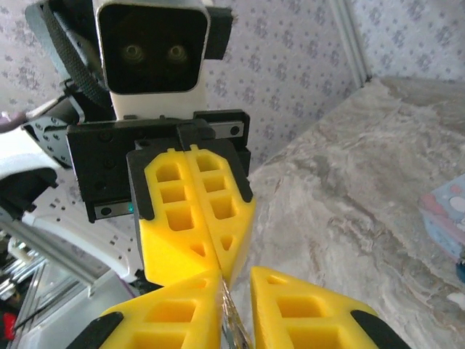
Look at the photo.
the light-blue tin located at <443, 214> ahead of fingertips along the tool axis: 23.3 centimetres
hand lateral shift for the light-blue tin located at <443, 214>: right 26.7 centimetres
